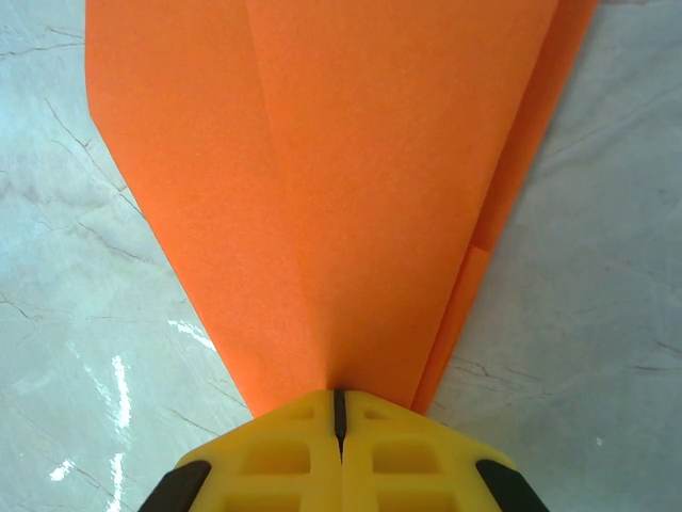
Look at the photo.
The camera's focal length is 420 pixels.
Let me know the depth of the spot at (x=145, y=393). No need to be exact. about 0.13 m
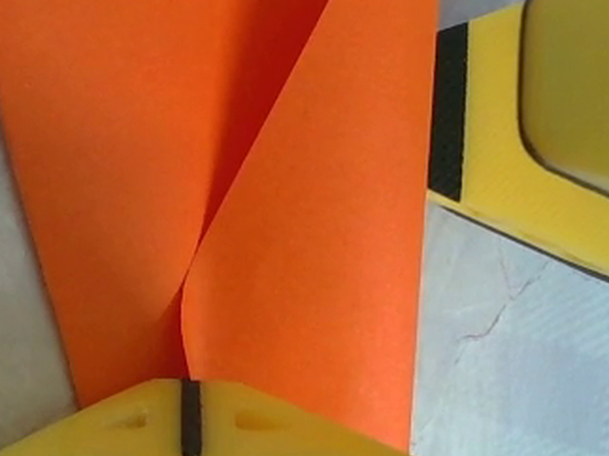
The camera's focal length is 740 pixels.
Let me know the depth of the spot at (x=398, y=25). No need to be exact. about 0.10 m
